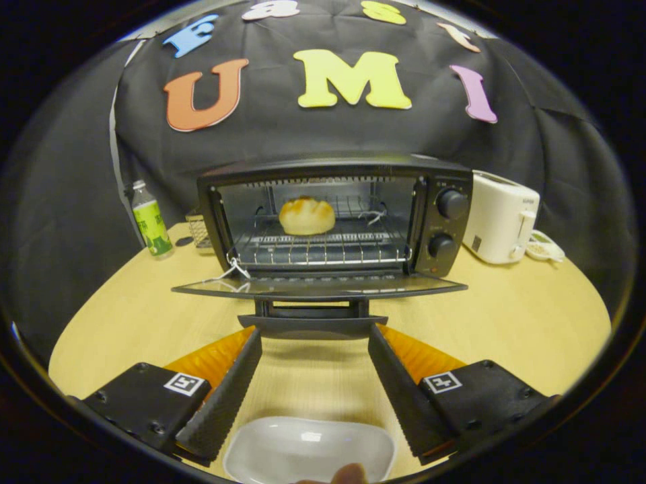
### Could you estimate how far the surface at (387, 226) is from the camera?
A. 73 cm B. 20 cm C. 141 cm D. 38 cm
D

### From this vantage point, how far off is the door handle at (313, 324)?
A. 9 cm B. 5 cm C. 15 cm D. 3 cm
C

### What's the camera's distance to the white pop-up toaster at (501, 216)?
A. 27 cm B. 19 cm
A

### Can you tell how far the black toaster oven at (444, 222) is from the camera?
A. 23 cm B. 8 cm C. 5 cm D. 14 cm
A

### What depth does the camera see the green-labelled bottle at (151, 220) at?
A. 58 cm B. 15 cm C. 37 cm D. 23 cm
C

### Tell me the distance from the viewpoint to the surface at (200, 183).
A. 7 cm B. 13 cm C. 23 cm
C

